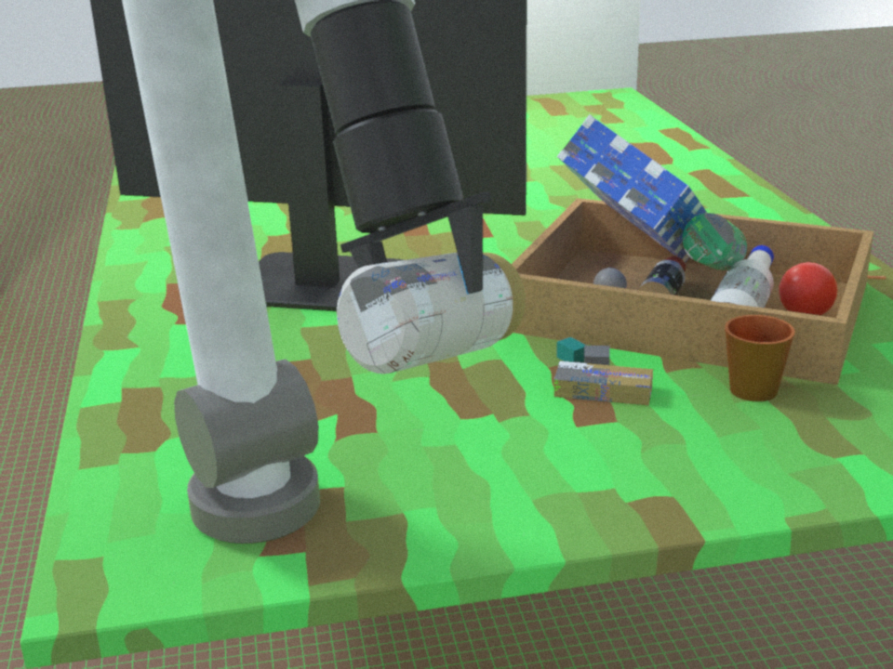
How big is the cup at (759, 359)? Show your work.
Real span ≈ 9.7 cm
Endpoints: (759, 315), (759, 401)
Apparent span = 401 − 315 = 86 px
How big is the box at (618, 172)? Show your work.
Real span ≈ 18.0 cm
Endpoints: (571, 137), (687, 224)
Apparent span = √((687 − 571)² + (224 − 137)²) = 145 px
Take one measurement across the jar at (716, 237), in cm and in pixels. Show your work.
Real span ≈ 5.8 cm
Endpoints: (704, 263), (726, 219)
Apparent span = √((726 − 704)² + (263 − 219)²) = 49 px
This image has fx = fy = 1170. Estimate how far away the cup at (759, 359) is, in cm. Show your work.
Depth = focal length × real span / apparent span = 1170 × 9.7 / 86 = 132.0 cm
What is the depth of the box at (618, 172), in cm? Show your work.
Depth = focal length × real span / apparent span = 1170 × 18.0 / 145 = 145.2 cm
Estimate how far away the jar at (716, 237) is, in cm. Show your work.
Depth = focal length × real span / apparent span = 1170 × 5.8 / 49 = 138.5 cm
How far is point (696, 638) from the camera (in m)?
1.887
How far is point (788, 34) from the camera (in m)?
6.085
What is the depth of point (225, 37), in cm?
146.6
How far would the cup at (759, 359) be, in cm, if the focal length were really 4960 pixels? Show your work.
Depth = focal length × real span / apparent span = 4960 × 9.7 / 86 = 559.4 cm
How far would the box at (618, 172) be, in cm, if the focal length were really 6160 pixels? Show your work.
Depth = focal length × real span / apparent span = 6160 × 18.0 / 145 = 764.7 cm
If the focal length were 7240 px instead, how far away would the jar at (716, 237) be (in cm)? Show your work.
Depth = focal length × real span / apparent span = 7240 × 5.8 / 49 = 857.0 cm
